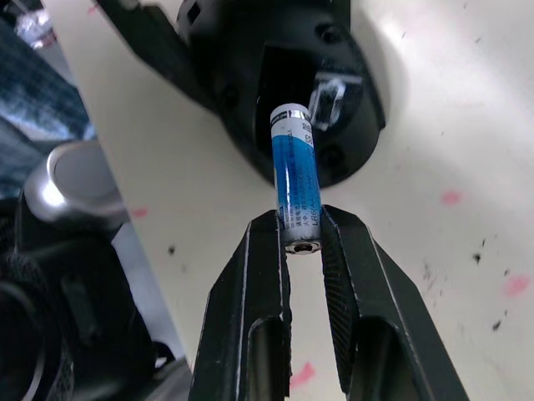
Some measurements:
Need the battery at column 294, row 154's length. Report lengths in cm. 5 centimeters
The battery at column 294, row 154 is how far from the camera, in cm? 10 centimeters
